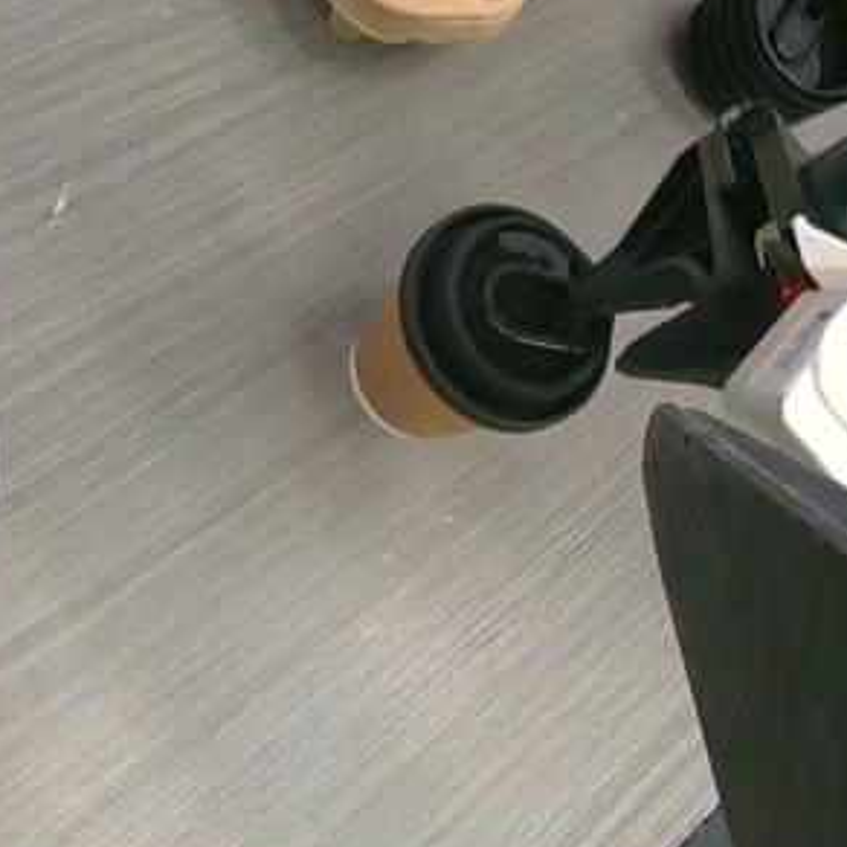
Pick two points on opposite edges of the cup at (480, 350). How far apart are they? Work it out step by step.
True span: about 8.3 cm
Edges: (470, 210), (486, 430)
Span in pixels = sqrt((486 - 470)^2 + (430 - 210)^2) = 221 px
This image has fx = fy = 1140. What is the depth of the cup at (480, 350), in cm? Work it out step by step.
Distance from the camera = focal length * true span / span in pixels = 1140 * 8.3 / 221 = 42.8 cm
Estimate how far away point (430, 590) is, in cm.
48.7
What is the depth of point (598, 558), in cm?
52.3
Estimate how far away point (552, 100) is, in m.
0.603
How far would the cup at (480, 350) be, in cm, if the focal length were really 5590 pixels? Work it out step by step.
Distance from the camera = focal length * true span / span in pixels = 5590 * 8.3 / 221 = 209.9 cm
